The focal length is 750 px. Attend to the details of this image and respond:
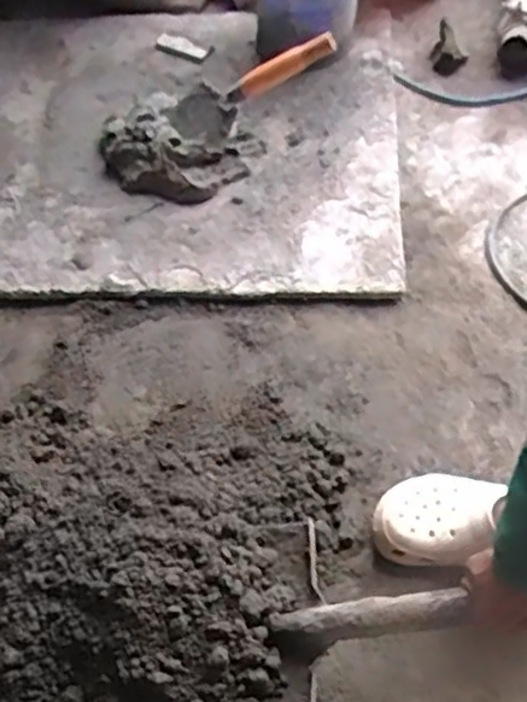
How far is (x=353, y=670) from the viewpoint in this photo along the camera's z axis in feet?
2.65

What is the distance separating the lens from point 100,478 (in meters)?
0.89

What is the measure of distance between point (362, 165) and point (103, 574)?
81.2 centimetres

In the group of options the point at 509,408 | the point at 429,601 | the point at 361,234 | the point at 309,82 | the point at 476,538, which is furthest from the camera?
the point at 309,82

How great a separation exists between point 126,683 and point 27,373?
535 millimetres

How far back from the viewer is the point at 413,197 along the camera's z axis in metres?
1.26

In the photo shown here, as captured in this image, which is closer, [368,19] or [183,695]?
[183,695]

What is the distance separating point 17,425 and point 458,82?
0.94 meters

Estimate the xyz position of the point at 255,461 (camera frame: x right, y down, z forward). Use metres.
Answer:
(-0.012, 0.143, 0.948)

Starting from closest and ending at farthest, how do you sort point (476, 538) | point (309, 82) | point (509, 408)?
point (476, 538) < point (509, 408) < point (309, 82)

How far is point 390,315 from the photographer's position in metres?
1.11

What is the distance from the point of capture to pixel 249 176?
4.088ft

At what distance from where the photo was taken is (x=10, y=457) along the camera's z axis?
0.88 m

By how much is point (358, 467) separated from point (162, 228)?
1.600 feet

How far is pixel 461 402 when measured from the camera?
1.04 metres

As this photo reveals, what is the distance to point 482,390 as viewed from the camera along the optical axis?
1.06 m

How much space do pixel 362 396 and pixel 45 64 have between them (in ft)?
2.74

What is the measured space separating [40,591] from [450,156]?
95.0cm

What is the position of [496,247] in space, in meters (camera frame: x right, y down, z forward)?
(0.339, -0.141, 1.196)

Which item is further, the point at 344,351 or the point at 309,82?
the point at 309,82

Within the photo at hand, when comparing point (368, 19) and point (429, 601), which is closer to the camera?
point (429, 601)

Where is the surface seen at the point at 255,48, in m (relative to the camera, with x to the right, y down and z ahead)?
(-0.022, -0.500, 1.397)

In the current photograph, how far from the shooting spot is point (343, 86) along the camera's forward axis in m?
1.37
